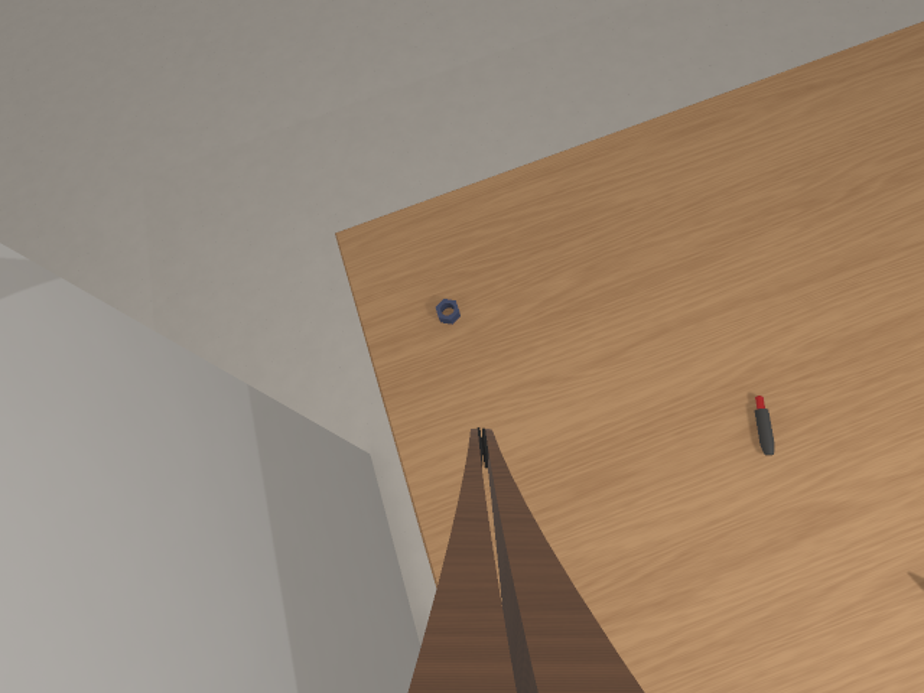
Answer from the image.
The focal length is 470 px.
Robot, is the nut under 20 in from your finger tips? Reply YES or NO. Answer: YES
How distant is the surface at (433, 485) from the gripper fingertips? Answer: 8.9 in
If I'm the end effector, what's the offset to the surface at (868, 659) from my fingertips? Answer: 9.9 in to the right; 7.8 in down; 3.5 in forward
how far should the hand go to the side and up or down to be in front of the surface at (692, 578) Answer: 6.1 in to the right; 6.6 in down
Is the plug less than 20 in from where the fingers end? Reply YES or NO. Answer: YES
how far ahead along the gripper direction is the surface at (692, 578) Answer: 5.0 in
